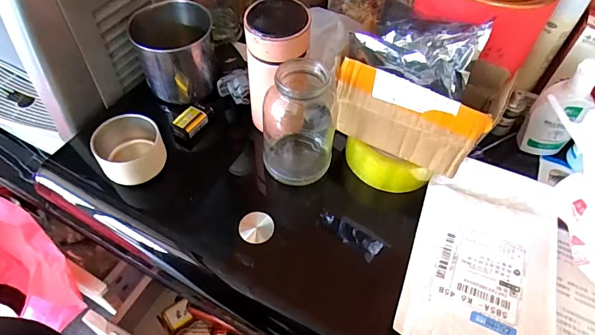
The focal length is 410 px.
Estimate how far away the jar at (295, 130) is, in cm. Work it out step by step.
Edges: (299, 58), (299, 186)
Physical size ≈ 13.2 cm
Apparent size = 186 - 58 = 128 px
Distance from the camera = focal length × physical size / apparent size = 410 × 13.2 / 128 = 42.3 cm
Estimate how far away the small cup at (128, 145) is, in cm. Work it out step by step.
Edges: (90, 149), (166, 149)
Physical size ≈ 8.1 cm
Apparent size = 166 - 90 = 76 px
Distance from the camera = focal length × physical size / apparent size = 410 × 8.1 / 76 = 43.7 cm
